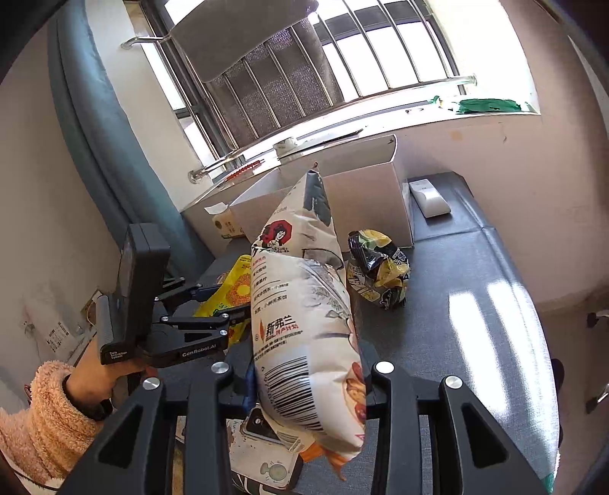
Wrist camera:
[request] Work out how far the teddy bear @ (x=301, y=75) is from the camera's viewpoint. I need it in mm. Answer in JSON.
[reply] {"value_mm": null}
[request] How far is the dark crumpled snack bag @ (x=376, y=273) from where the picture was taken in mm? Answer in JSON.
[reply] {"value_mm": 200}
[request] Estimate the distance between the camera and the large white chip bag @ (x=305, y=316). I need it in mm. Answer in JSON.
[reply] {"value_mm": 79}
